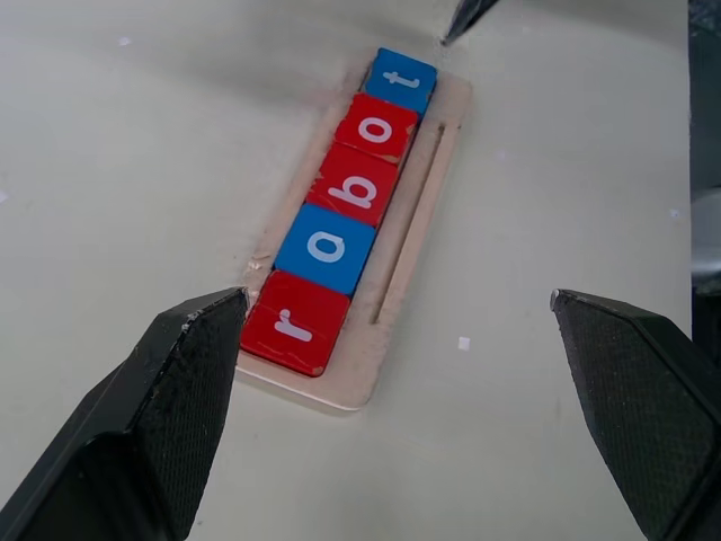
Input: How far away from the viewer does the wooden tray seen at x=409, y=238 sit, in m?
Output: About 0.181 m
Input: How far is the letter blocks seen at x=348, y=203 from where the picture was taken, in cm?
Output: About 17.9 cm
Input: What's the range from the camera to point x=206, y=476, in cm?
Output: About 7.8 cm
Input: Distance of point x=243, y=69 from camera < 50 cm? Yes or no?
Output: Yes
